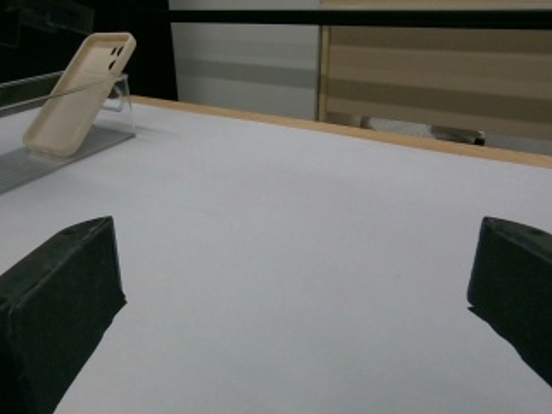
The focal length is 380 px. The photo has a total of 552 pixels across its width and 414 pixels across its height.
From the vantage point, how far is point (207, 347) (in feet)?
0.63

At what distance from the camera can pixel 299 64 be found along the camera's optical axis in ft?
4.90

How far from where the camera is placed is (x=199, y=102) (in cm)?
181.9

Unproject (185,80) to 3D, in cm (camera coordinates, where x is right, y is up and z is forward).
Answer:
(-43.9, 61.4, 179.6)

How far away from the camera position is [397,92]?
4.598ft

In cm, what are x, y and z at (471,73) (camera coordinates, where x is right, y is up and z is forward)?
(64.5, 44.1, 125.9)

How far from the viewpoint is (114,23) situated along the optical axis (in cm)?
129.5

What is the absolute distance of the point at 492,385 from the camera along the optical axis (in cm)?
17.4

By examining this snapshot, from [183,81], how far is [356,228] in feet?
5.66

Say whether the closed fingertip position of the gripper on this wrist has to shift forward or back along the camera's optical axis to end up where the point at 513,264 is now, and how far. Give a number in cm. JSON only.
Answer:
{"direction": "back", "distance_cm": 2.5}

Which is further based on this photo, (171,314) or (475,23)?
(475,23)

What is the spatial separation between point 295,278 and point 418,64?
1304 millimetres

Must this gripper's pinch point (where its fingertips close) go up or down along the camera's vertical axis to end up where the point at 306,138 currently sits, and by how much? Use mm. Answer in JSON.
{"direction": "up", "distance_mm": 86}

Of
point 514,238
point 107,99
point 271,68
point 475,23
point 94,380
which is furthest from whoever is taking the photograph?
point 271,68

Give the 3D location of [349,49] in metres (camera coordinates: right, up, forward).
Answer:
(0.272, 0.588, 1.404)

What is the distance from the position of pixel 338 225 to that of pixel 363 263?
45mm

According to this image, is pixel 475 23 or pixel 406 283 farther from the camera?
pixel 475 23

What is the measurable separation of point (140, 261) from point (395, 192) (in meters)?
0.22

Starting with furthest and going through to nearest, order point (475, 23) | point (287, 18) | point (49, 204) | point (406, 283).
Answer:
point (287, 18) → point (475, 23) → point (49, 204) → point (406, 283)

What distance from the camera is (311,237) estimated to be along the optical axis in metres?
0.27

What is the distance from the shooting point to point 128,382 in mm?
174

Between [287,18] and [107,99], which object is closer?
[107,99]

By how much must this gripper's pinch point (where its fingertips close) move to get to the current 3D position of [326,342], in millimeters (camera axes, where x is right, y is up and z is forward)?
(22, -63, 82)

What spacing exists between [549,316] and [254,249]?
19.6 cm

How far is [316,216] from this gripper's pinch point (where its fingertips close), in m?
0.19

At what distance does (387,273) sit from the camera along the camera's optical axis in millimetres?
240

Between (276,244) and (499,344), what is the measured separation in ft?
0.46
